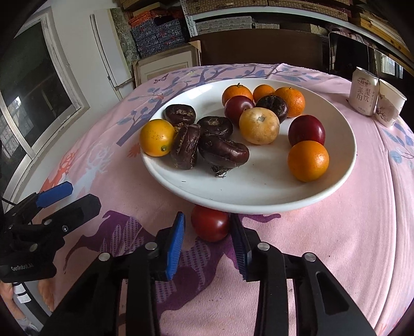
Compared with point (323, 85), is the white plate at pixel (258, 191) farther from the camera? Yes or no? No
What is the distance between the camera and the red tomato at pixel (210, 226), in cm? About 10.9 cm from the camera.
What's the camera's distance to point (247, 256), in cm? It's 7.3 cm away.
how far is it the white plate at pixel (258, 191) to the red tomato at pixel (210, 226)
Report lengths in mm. Best guess: 53 mm.
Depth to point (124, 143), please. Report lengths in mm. It's 247 mm away.
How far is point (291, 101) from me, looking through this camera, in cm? Estimated at 16.5 cm.
